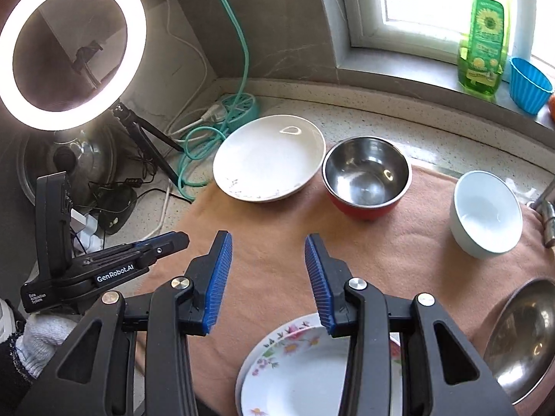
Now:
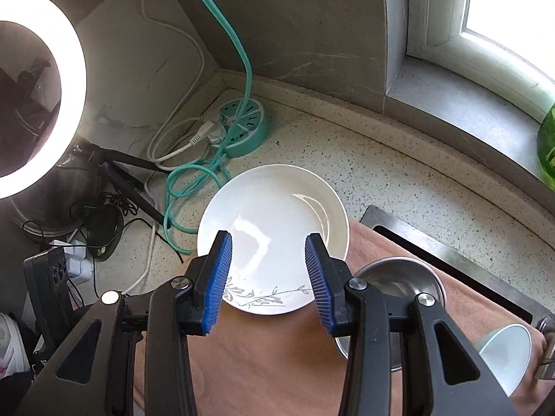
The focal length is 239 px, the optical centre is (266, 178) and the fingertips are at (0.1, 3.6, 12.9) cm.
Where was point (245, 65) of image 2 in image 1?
[244, 53]
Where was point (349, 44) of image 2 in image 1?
[308, 36]
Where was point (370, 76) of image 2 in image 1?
[325, 57]
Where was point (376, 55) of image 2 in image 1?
[326, 40]
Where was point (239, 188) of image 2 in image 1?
[242, 134]
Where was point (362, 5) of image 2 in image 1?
[312, 10]
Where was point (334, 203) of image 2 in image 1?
[317, 134]
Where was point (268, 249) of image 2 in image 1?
[269, 171]
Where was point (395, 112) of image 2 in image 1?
[347, 80]
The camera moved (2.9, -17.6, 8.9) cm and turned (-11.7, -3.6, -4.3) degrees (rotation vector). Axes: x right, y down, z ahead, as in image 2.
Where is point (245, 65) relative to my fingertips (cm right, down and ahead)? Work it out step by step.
Match in image 1: (244, 53)
Lens distortion: too large to triangulate
Depth ~ 24.8 cm
Right of the camera ~ -2.3 cm
Down from the camera ~ -12.8 cm
Offset = (right, down, depth) - fingertips = (-2.3, -12.8, 24.8) - (0.1, 3.6, 12.9) = (-2.4, -16.4, 11.9) cm
Between the fingers? no
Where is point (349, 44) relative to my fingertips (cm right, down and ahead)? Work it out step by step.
Match in image 1: (308, 36)
Lens distortion: too large to triangulate
Depth ~ 23.3 cm
Right of the camera ~ 9.6 cm
Down from the camera ~ -15.7 cm
Offset = (right, down, depth) - fingertips = (9.6, -15.7, 23.3) - (0.1, 3.6, 12.9) = (9.5, -19.3, 10.4) cm
Between the fingers? no
